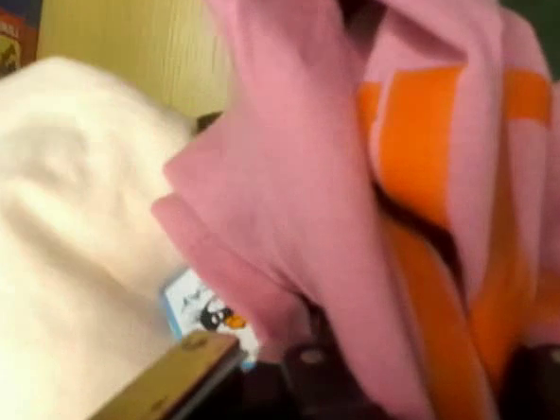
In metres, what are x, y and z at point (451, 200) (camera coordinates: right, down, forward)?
(0.032, -0.002, 0.131)

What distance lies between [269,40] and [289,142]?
0.064 ft

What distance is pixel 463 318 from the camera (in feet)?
0.441

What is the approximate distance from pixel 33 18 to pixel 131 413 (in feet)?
1.299

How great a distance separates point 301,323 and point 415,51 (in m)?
0.060

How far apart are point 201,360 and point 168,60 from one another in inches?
13.69

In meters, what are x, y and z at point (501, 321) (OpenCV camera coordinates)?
(0.044, 0.022, 0.137)

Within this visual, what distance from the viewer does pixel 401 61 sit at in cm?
13.9

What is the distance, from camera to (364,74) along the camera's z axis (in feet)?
0.473

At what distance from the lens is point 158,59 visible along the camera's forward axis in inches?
17.52

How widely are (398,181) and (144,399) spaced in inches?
2.48

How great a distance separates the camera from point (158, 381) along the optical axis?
11.6 cm

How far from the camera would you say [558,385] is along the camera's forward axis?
0.118m

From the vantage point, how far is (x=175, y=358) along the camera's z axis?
12.3 cm

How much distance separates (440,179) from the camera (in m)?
0.131

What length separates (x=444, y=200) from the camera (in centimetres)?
13.2

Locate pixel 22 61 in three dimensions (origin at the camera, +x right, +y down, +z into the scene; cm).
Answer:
(-16.1, -9.2, 43.8)
